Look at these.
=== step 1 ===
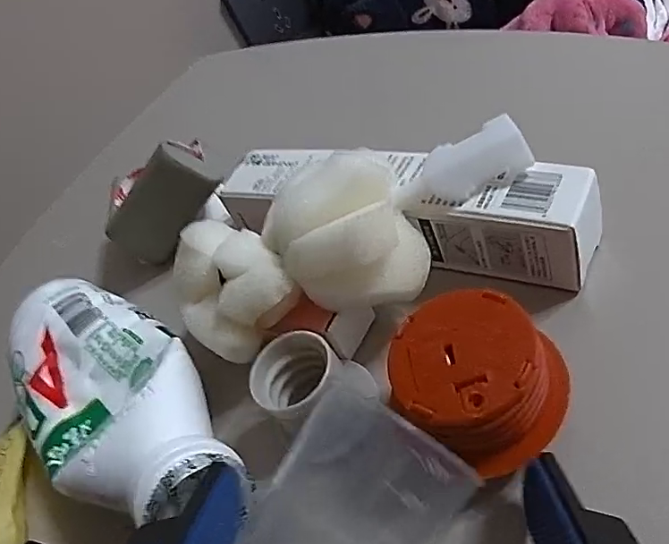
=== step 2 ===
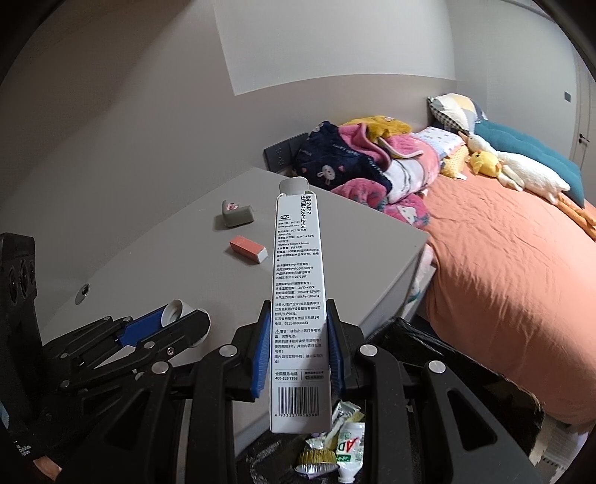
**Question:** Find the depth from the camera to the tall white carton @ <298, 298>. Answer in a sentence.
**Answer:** It's roughly 4.4 in from the lens.

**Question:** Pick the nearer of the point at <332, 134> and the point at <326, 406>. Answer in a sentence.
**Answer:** It's the point at <326, 406>.

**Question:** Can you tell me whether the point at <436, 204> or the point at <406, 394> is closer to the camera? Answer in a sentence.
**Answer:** The point at <406, 394> is closer to the camera.

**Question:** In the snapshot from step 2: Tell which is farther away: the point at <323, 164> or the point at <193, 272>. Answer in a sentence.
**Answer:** That would be the point at <323, 164>.

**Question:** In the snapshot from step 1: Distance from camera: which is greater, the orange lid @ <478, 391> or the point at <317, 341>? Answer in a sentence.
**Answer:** The farther one is the point at <317, 341>.

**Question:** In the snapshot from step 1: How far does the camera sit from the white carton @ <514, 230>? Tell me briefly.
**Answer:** Around 5.7 in.

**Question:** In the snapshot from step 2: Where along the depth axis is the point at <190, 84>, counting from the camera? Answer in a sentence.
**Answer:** The depth is 15.0 in.

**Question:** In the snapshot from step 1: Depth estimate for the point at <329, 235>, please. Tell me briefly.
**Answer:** 5.7 in or so.

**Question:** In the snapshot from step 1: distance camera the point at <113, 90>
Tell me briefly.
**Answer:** 15.9 in.

